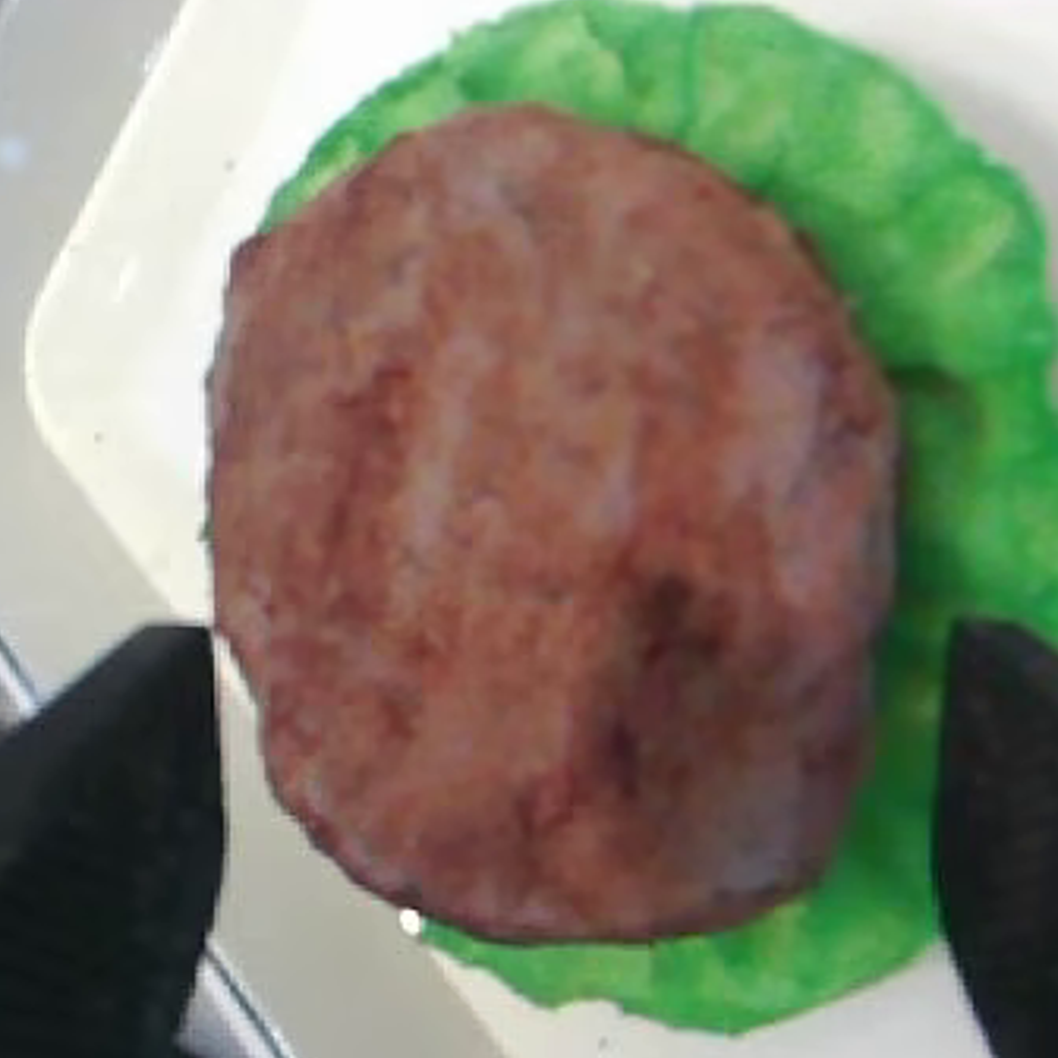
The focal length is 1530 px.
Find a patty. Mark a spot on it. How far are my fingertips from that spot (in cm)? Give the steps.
Where the fingertips would meet: at (576, 721), depth: about 12.2 cm
Patty: at (555, 461), depth: about 14.3 cm
Forward = object depth - fingertip depth = 14.3 - 12.2 = 2.1 cm
Right of the fingertips: about -0.2 cm
Down from the fingertips: about -2.0 cm
Straight-line distance = sqrt(forward^2 + right^2 + down^2) = sqrt(2.1^2 + (-0.2)^2 + (-2.0)^2) = 2.9 cm
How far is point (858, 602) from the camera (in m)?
0.144
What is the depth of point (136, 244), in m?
0.255
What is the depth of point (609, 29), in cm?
17.6
